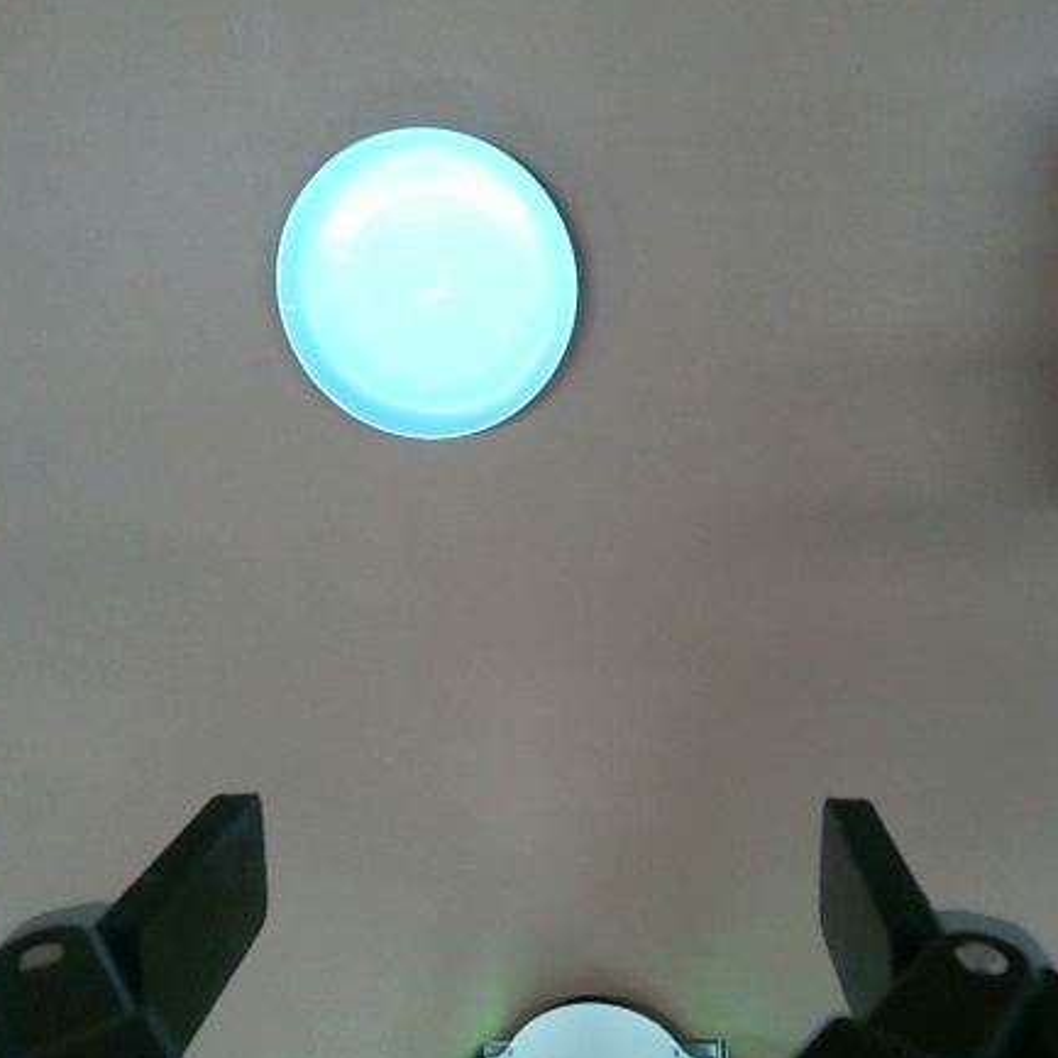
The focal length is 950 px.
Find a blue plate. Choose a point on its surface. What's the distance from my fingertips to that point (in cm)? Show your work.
Where the fingertips would meet: at (541, 852), depth ≈ 16.4 cm
Blue plate: at (426, 284), depth ≈ 58.3 cm
Ahead = object depth - fingertip depth = 58.3 - 16.4 = 41.9 cm
Right of the fingertips ≈ -9.7 cm
Down from the fingertips ≈ -19.1 cm
Distance = sqrt(ahead^2 + right^2 + down^2) = sqrt(41.9^2 + (-9.7)^2 + (-19.1)^2) = 47.1 cm
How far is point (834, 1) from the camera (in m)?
0.538
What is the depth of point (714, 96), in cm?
55.3
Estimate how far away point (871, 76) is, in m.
0.546
